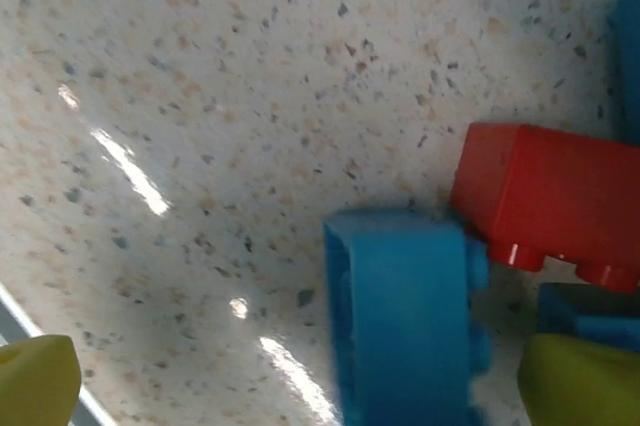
the red lego depth estimate	7.4 cm
the red lego vertical offset from gripper line, tool frame	3.7 cm up
lateral gap from the gripper to the red lego	4.5 cm to the right
